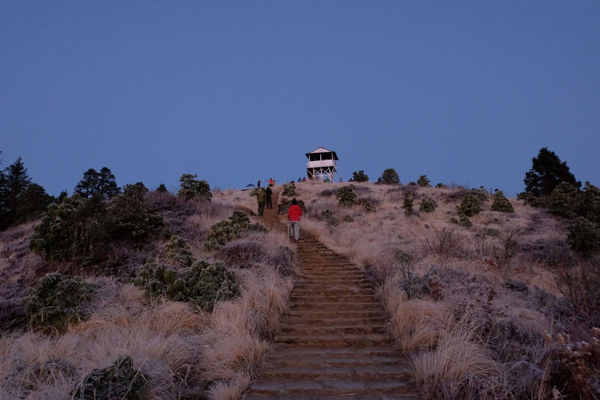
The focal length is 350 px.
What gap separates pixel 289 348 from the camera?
21.1ft

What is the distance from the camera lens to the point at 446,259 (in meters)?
10.4

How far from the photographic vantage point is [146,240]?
38.5ft

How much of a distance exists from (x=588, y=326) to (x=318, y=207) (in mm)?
21719

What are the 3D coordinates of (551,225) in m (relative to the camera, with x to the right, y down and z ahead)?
(15.32, 1.55, 21.52)

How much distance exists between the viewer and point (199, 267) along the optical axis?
8281 millimetres

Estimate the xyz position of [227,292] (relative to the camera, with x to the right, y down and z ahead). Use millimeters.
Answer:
(-1563, 1981, 7582)

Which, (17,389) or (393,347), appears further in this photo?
(393,347)

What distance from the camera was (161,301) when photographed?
747 cm

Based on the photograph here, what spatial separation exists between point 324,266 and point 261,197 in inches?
518

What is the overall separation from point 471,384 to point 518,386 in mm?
542

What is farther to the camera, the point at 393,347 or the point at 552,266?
the point at 552,266

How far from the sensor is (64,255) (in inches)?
391

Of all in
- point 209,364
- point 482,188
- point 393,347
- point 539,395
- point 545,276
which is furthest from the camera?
point 482,188

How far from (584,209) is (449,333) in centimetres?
2402

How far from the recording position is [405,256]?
10.3 meters

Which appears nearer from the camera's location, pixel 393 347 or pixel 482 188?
pixel 393 347

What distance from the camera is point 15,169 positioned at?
90.0 feet

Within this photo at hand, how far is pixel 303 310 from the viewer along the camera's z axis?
815 cm

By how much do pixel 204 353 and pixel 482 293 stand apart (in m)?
4.86

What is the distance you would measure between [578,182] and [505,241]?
29.4m

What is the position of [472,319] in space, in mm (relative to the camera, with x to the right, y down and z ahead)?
(2882, 1996, 5883)

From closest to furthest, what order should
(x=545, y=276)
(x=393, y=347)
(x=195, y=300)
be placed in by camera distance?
(x=393, y=347) → (x=195, y=300) → (x=545, y=276)
